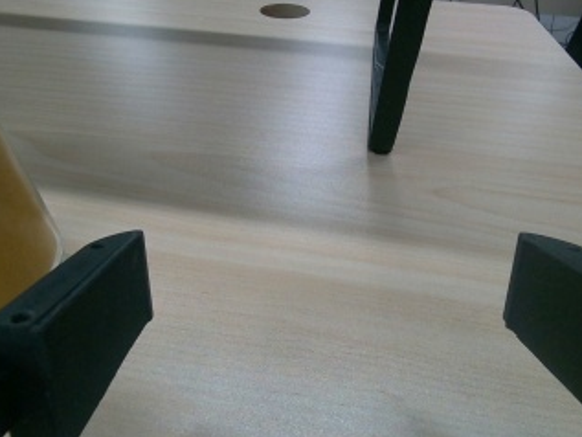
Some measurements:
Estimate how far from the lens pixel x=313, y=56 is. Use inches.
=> ~5.6 inches
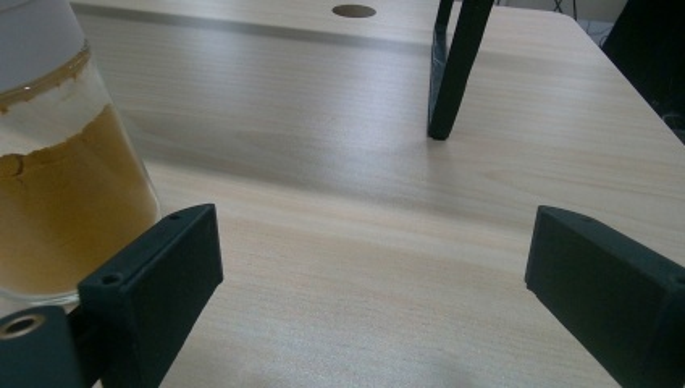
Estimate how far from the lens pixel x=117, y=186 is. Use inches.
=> ~2.1 inches
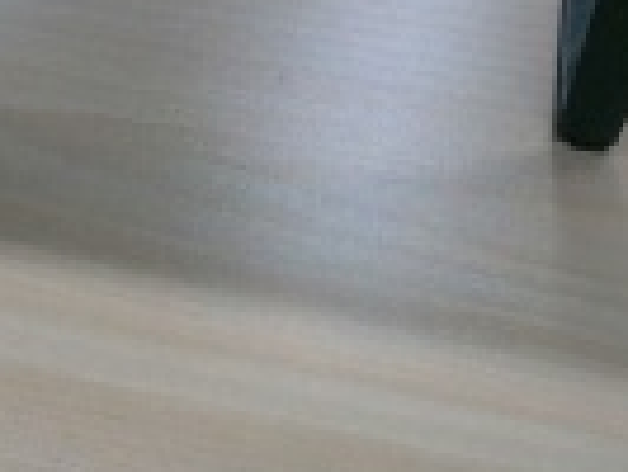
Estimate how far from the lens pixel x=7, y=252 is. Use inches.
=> ~3.2 inches
